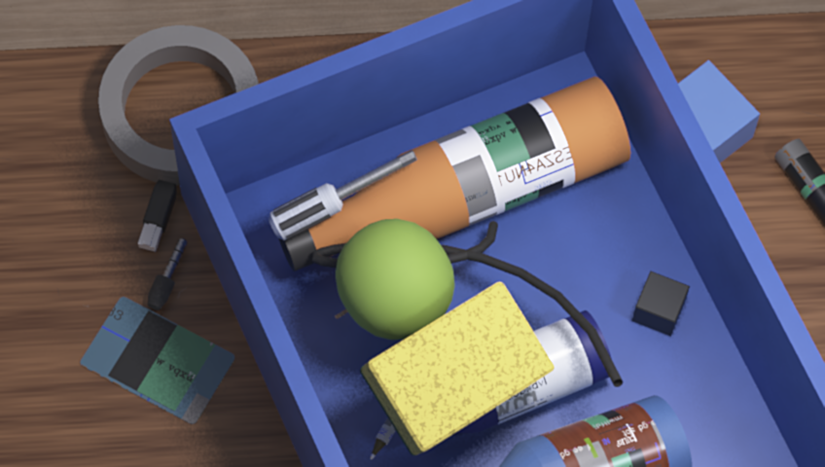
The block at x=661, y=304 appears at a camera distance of one hundred eighty-two centimetres.
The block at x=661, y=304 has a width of three centimetres.
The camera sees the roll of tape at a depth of one hundred eighty-nine centimetres.
